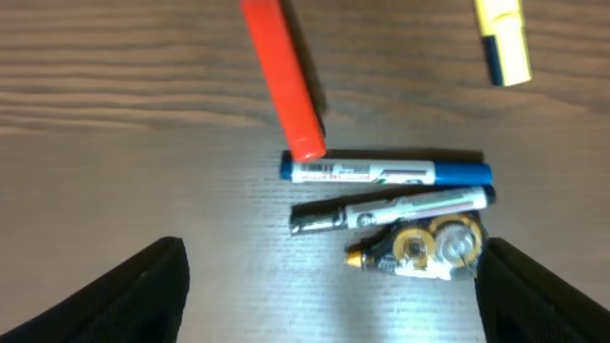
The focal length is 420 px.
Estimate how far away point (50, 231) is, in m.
0.290
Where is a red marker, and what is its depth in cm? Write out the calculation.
Pixel: (262, 9)
Edges: (266, 81), (301, 69)
Size in pixels = sqrt((301 - 266)^2 + (81 - 69)^2) = 37 px
Real size: about 2.1 cm
Distance from the camera = focal length * real size / size in pixels = 420 * 2.1 / 37 = 23.8 cm
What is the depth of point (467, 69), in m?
0.275
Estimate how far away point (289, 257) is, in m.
0.295
